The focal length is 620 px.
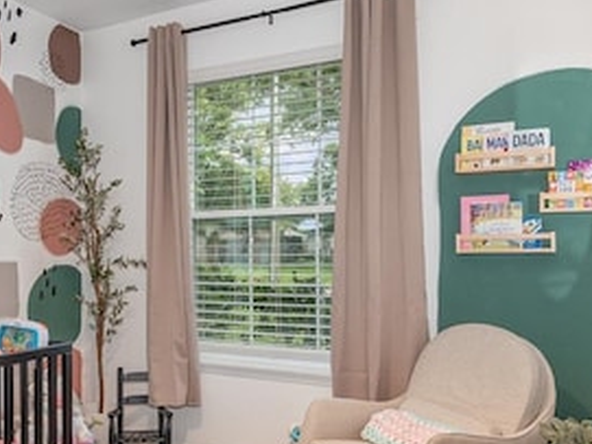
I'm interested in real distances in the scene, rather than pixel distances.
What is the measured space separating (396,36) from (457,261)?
1.08 meters

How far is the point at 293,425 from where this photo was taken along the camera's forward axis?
325 cm

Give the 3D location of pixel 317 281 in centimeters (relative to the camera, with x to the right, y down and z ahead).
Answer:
(10, 33, 340)

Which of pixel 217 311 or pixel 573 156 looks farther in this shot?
pixel 217 311

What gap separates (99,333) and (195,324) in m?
0.66

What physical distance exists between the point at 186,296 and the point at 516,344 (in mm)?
1639

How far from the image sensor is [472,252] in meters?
3.03

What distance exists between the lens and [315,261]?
11.2 ft

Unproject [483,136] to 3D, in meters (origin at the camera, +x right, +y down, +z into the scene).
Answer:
(0.79, -0.35, 3.06)

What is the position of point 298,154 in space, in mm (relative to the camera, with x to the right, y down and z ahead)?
(-17, -343, 3472)

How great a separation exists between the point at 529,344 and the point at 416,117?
3.68ft

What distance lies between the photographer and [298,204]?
3.46 m

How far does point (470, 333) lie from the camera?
2.79 m

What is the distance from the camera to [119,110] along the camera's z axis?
3783 millimetres

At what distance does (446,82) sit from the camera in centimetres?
317

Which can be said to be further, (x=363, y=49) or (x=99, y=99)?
(x=99, y=99)

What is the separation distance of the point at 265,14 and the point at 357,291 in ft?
5.06

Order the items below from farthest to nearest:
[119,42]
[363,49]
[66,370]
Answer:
[119,42] → [363,49] → [66,370]

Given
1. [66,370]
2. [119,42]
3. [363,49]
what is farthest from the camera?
[119,42]

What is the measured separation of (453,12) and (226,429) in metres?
2.36

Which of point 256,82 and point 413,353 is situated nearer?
point 413,353

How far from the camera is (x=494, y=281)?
9.85 feet

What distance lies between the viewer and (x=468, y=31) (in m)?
3.17
